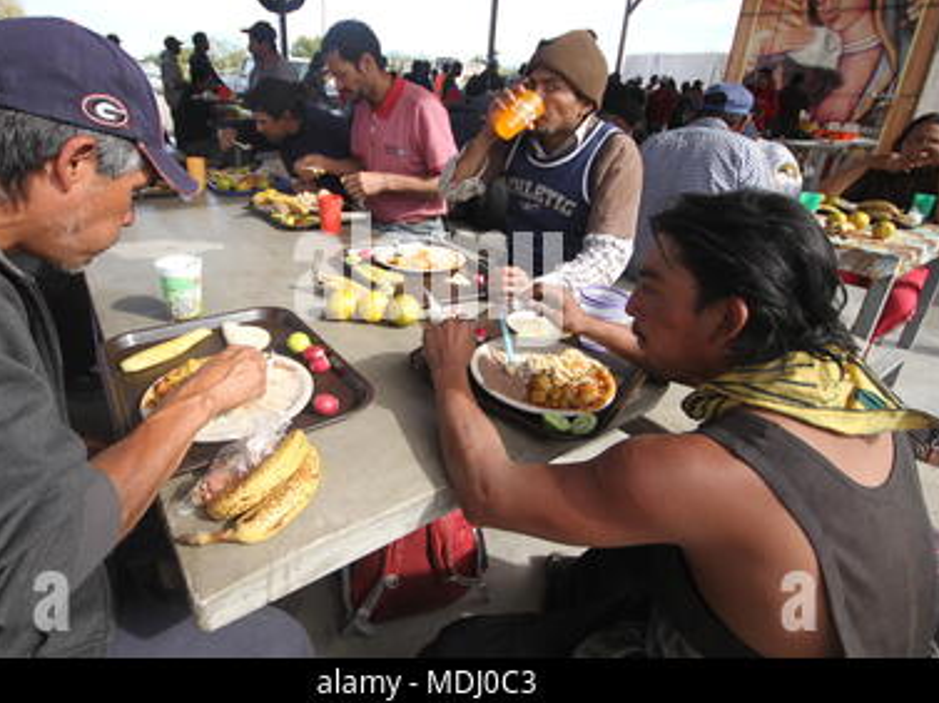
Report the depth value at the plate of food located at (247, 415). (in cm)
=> Looks like 93.8 cm.
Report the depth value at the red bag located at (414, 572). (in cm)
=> Looks like 137.1 cm.
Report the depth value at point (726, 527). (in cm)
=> Looks like 73.8 cm.
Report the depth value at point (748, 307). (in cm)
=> Looks like 83.5 cm.
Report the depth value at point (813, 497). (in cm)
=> Looks like 73.2 cm.
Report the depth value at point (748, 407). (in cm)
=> Looks like 80.2 cm.
